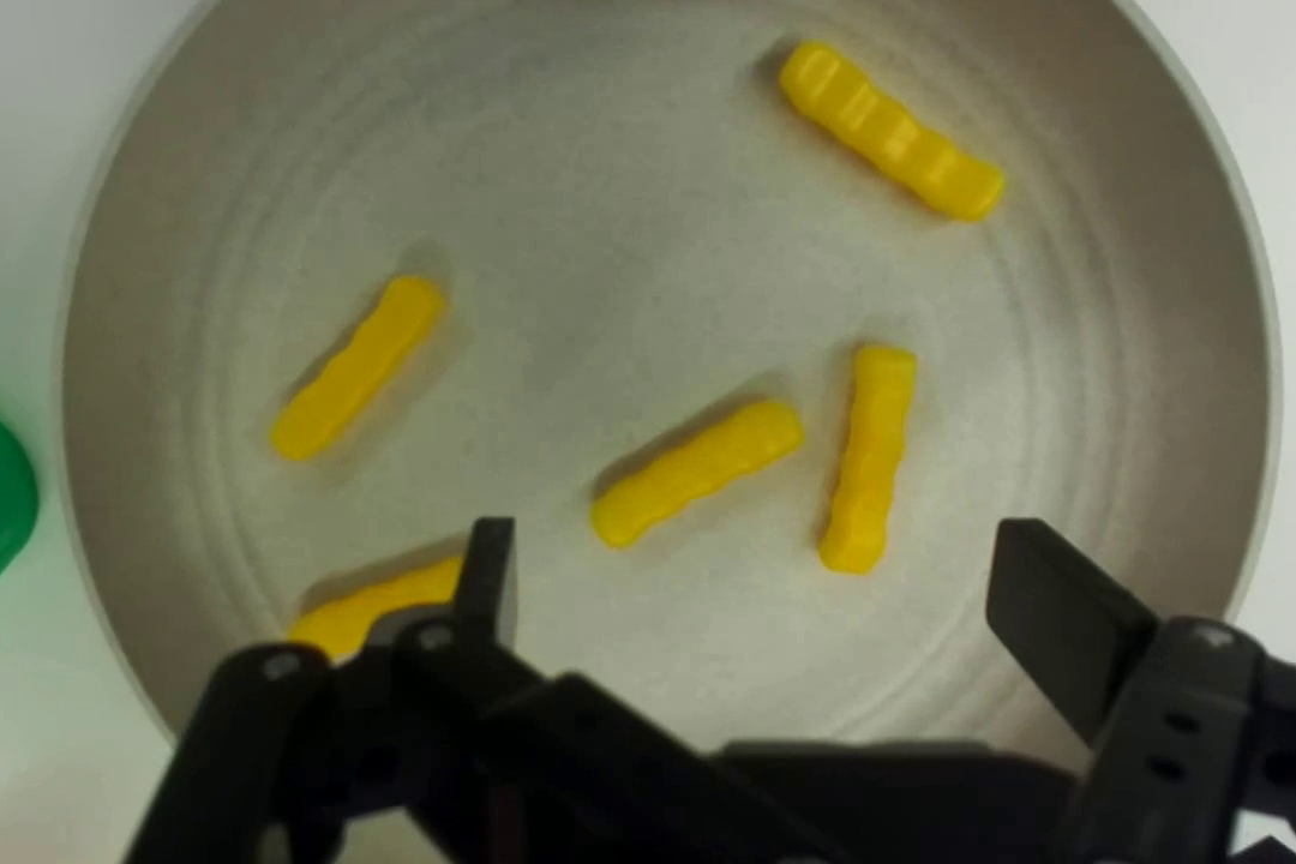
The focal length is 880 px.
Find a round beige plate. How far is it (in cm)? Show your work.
Location: (551, 151)
Edges: (65, 379), (1273, 379)
Apparent size = 1273 - 65 = 1208 px
True size ≈ 24.8 cm
Depth = focal length · true size / apparent size = 880 · 24.8 / 1208 = 18.1 cm
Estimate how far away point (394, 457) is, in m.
0.218
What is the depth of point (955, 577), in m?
0.216
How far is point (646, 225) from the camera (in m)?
0.201
